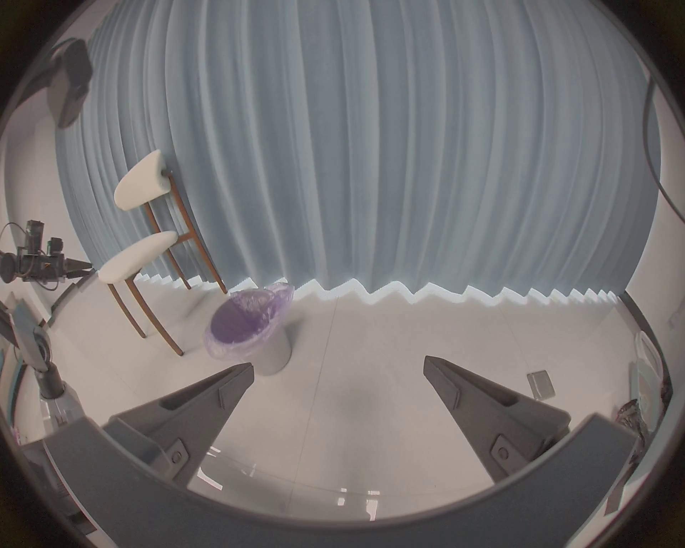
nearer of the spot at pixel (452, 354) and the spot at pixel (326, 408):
spot at pixel (326, 408)
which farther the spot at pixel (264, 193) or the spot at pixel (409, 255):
spot at pixel (409, 255)
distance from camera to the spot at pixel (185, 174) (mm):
575
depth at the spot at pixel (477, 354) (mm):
546
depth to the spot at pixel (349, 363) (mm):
592
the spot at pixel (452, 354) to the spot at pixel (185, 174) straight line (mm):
1275
